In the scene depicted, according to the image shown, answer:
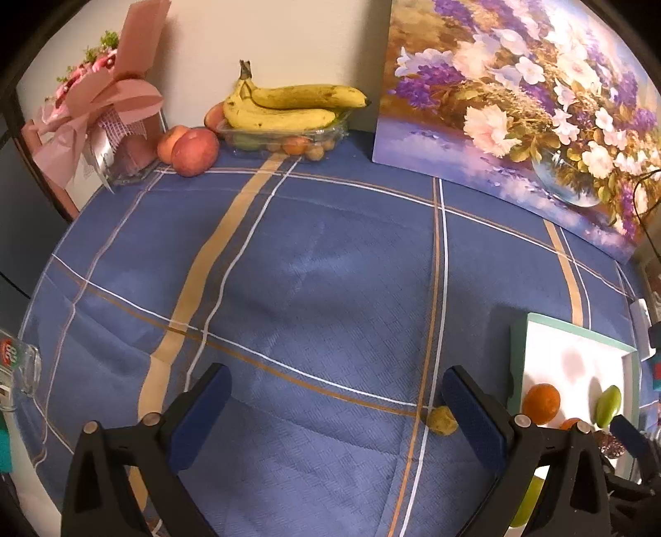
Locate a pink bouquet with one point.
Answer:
(103, 108)

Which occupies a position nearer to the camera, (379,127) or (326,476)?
(326,476)

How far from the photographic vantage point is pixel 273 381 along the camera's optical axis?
184mm

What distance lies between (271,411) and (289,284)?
0.360 feet

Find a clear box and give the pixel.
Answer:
(285,139)

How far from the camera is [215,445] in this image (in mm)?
156

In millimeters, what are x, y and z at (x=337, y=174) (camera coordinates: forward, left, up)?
(301, -5, 148)

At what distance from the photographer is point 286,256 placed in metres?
0.237

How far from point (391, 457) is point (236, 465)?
118mm

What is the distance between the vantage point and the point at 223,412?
16.9cm

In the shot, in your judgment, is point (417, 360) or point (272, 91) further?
point (272, 91)

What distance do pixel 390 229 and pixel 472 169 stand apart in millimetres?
170

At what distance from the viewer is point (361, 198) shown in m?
0.278

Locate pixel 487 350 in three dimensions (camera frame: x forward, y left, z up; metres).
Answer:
(0.198, -0.141, -0.055)

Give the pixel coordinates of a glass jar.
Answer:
(17, 364)

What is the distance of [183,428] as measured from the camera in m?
0.062

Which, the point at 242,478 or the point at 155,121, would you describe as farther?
the point at 155,121

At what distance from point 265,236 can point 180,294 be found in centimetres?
10.5

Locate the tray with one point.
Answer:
[578, 343]

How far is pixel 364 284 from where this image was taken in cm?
22.6

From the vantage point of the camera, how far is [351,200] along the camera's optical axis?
27.6 cm

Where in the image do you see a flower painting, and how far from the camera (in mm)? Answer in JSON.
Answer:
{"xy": [517, 112], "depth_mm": 198}
